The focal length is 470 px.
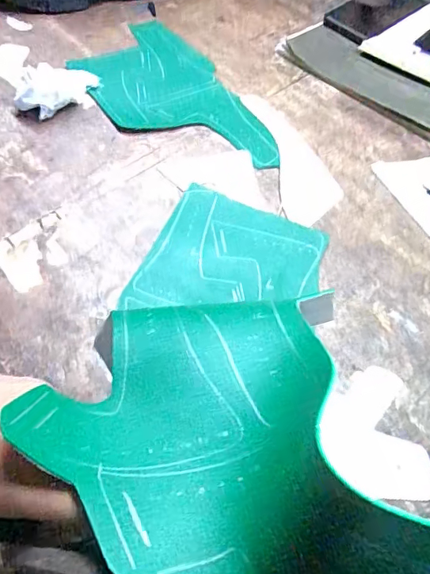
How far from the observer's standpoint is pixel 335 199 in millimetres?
487

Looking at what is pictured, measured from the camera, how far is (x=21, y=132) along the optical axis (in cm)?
49.3

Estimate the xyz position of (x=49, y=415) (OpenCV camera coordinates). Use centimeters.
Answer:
(-7.1, 5.5, 19.8)

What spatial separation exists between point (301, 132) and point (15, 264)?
13.62 inches

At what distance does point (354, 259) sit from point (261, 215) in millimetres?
97

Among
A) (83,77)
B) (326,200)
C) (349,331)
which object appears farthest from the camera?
(83,77)

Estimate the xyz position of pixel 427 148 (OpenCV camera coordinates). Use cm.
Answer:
(23.6, -15.7, 54.4)

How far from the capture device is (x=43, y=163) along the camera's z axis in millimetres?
474

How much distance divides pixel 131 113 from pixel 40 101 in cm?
10.0

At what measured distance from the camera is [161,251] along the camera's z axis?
430 millimetres

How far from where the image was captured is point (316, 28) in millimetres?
641

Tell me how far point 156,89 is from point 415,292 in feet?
1.263

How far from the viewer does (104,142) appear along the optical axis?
502 millimetres

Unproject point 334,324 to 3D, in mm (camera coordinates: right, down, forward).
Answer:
(100, 31, 410)

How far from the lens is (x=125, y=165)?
19.29 inches

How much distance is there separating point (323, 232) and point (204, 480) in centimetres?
31.7

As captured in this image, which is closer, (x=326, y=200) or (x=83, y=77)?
(x=326, y=200)

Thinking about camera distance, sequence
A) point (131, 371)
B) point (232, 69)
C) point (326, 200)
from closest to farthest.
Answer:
point (131, 371) → point (326, 200) → point (232, 69)

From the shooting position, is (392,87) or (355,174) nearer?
(355,174)

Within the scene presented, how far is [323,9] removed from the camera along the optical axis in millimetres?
680

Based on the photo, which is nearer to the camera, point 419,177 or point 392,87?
point 419,177

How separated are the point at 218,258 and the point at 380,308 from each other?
149 mm

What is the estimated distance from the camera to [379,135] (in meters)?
0.550
